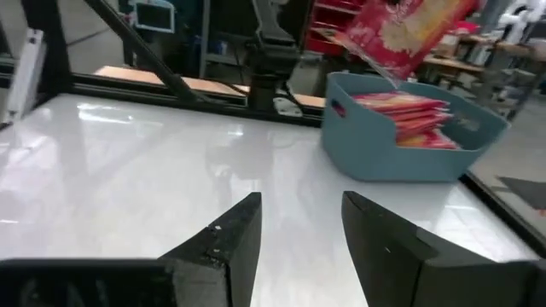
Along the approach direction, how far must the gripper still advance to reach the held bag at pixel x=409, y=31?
Estimated 26.8 centimetres.
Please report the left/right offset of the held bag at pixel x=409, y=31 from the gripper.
For the held bag at pixel x=409, y=31: 15.3 centimetres right.
